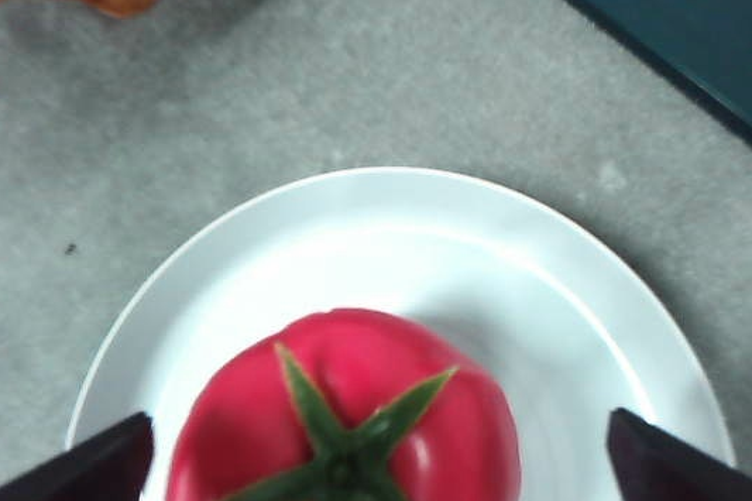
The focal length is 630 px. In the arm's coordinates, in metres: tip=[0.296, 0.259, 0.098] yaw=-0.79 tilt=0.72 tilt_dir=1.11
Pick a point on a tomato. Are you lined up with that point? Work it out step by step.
Tomato: at (452, 462)
Spot straight below the gripper: (386, 430)
Offset right in the image: about 0.011 m
Offset up in the image: about -0.006 m
Image right, in the arm's axes = (cos(yaw), sin(yaw)) = (cos(-0.79), sin(-0.79)) = (0.704, -0.710)
Image up, in the arm's axes = (-sin(yaw), cos(yaw)) = (0.710, 0.704)
Move = offset right * image right + offset up * image up = 0.011 * (0.704, -0.710) + (-0.006) * (0.710, 0.704) = (0.003, -0.012) m
Target = tip + move = (0.296, 0.259) + (0.003, -0.012) = (0.299, 0.247) m
Length of the move = sqrt(0.003^2 + (-0.012)^2) = 0.012 m
Lined up (within 0.02 m)? 0.012 < 0.02, so yes
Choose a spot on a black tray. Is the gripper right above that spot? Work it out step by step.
Black tray: at (723, 14)
Spot straight below the gripper: (386, 430)
Offset right in the image: about 0.089 m
Offset up in the image: about 0.128 m
Image right, in the arm's axes = (cos(yaw), sin(yaw)) = (cos(-0.79), sin(-0.79)) = (0.704, -0.710)
Image up, in the arm's axes = (-sin(yaw), cos(yaw)) = (0.710, 0.704)
Move = offset right * image right + offset up * image up = 0.089 * (0.704, -0.710) + 0.128 * (0.710, 0.704) = (0.154, 0.027) m
Target = tip + move = (0.296, 0.259) + (0.154, 0.027) = (0.450, 0.286) m
Length of the move = sqrt(0.154^2 + 0.027^2) = 0.156 m
Lined up (within 0.02 m)? 0.156 >= 0.02, so no
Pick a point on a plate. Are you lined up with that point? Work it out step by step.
Plate: at (452, 251)
Spot straight below the gripper: (386, 430)
Offset right in the image: about 0.004 m
Offset up in the image: about 0.058 m
Image right, in the arm's axes = (cos(yaw), sin(yaw)) = (cos(-0.79), sin(-0.79)) = (0.704, -0.710)
Image up, in the arm's axes = (-sin(yaw), cos(yaw)) = (0.710, 0.704)
Move = offset right * image right + offset up * image up = 0.004 * (0.704, -0.710) + 0.058 * (0.710, 0.704) = (0.044, 0.038) m
Target = tip + move = (0.296, 0.259) + (0.044, 0.038) = (0.340, 0.297) m
Length of the move = sqrt(0.044^2 + 0.038^2) = 0.058 m
Lined up (within 0.02 m)? 0.058 >= 0.02, so no
